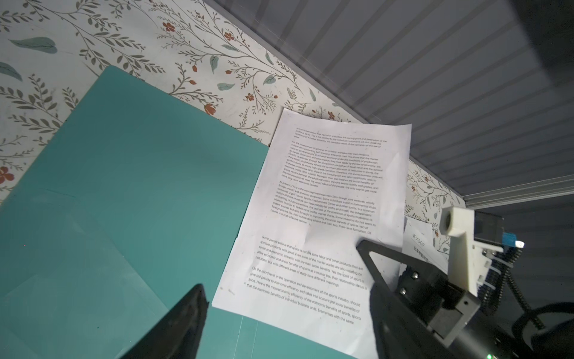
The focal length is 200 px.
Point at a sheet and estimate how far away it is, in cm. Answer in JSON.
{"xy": [326, 202], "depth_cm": 30.0}
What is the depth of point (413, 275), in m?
0.220
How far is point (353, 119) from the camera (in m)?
0.479
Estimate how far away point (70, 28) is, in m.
0.230
